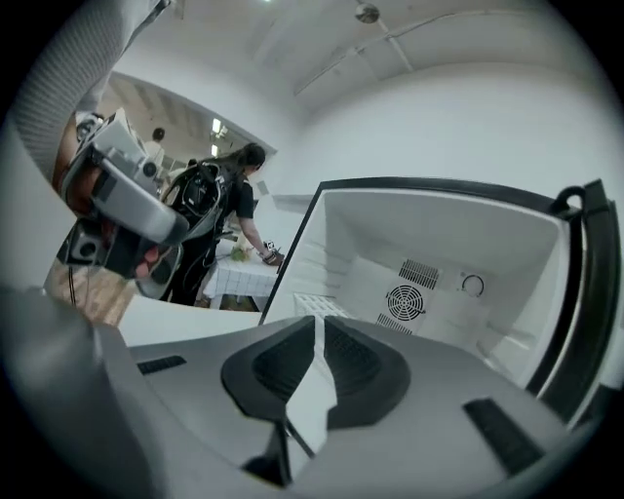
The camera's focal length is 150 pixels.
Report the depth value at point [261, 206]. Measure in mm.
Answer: 2193
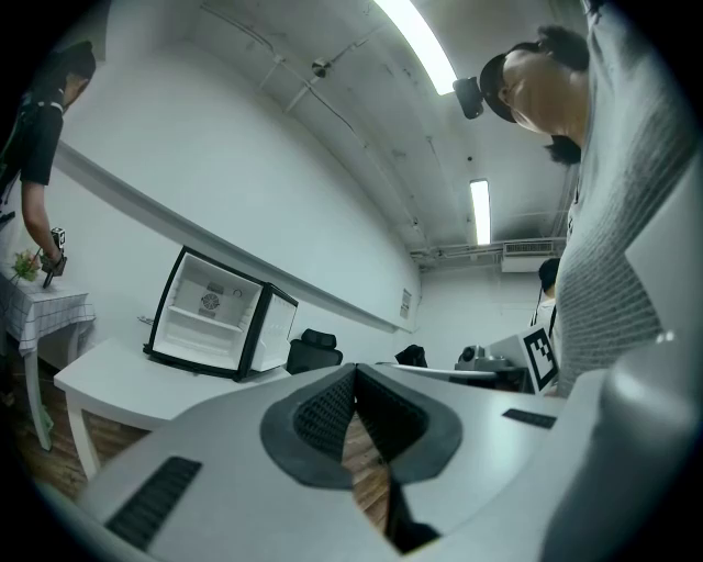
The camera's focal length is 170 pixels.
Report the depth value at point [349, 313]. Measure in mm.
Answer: 2183
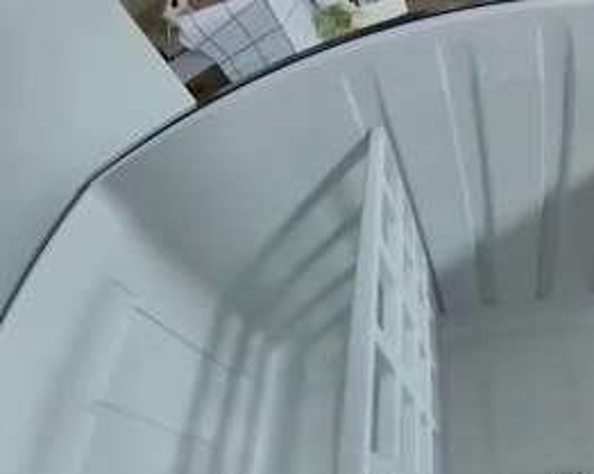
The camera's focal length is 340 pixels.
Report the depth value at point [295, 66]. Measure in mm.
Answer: 152
